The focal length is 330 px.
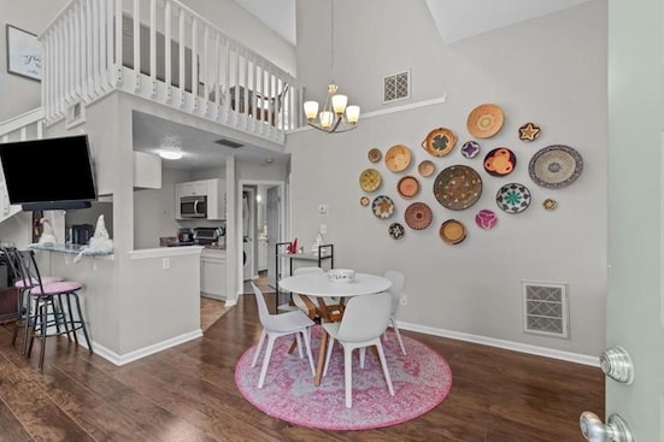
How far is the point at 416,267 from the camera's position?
12.8 ft

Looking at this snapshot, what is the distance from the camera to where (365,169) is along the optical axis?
419 cm

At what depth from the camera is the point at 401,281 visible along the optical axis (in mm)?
3214

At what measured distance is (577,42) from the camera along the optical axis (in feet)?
10.0

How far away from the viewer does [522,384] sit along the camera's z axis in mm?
2693

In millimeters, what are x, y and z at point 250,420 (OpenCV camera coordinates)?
(-543, 1317, 2182)

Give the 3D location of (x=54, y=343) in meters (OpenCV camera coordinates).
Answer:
(-2.92, 1.29, 3.43)

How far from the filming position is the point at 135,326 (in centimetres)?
309

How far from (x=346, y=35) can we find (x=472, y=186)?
9.19 feet

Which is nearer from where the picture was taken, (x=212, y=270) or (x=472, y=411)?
(x=472, y=411)

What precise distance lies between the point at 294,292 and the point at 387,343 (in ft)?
4.82

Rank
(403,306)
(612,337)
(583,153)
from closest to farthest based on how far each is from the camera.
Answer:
(612,337) → (583,153) → (403,306)

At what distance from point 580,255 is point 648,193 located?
10.1 ft

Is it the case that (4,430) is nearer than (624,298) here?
No

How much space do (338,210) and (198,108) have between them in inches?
81.9

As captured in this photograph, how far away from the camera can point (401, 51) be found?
4.10 metres

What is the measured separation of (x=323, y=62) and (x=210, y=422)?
183 inches

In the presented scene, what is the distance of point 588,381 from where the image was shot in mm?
2744

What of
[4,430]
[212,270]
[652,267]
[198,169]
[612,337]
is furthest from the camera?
[198,169]

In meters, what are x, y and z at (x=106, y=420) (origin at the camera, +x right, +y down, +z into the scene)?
(-1.48, 1.31, 2.16)

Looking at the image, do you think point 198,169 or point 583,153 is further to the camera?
point 198,169

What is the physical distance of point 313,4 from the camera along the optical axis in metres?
5.07

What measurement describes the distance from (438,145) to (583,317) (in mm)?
2164
